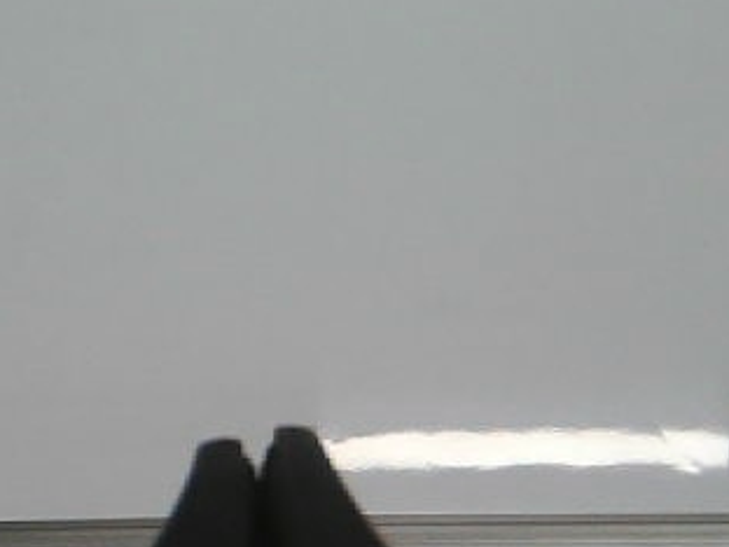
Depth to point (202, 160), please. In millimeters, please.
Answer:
345
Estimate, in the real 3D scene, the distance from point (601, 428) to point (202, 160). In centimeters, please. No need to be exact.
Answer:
14
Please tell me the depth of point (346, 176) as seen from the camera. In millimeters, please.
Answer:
341
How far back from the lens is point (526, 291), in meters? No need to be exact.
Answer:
0.33
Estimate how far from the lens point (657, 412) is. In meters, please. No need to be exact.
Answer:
0.33
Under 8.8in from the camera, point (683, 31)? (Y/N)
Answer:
N
